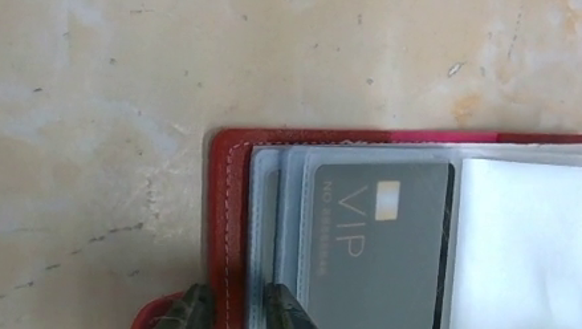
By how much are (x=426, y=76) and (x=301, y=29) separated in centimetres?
4.8

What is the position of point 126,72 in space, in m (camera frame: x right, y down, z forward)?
(-0.039, -0.022, 0.135)

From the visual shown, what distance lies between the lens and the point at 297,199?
15.4 centimetres

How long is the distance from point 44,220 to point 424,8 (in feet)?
0.419

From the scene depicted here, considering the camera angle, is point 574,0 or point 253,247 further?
point 574,0

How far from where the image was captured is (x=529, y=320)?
20.3cm

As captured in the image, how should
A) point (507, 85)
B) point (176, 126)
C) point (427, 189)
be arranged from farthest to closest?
1. point (507, 85)
2. point (427, 189)
3. point (176, 126)

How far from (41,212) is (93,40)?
4.1cm

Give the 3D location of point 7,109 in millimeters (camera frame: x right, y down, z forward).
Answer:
(-62, -12, 121)

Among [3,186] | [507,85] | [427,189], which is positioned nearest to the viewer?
[3,186]

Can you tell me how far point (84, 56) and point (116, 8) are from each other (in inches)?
0.53

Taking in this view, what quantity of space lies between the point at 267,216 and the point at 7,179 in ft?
0.213

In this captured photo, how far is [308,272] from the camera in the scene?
0.156 metres

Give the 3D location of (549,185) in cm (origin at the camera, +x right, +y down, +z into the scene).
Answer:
(8.6, 0.8, 20.2)

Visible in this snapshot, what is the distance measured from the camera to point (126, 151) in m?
0.136

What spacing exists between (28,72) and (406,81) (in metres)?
0.110

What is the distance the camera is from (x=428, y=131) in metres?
0.188

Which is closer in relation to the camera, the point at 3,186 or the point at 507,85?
the point at 3,186

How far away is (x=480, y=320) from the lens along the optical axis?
192 millimetres

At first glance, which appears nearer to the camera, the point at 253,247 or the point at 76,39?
the point at 76,39

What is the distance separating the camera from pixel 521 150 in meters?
0.197

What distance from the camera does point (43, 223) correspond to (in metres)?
0.127

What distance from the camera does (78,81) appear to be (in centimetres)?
12.9
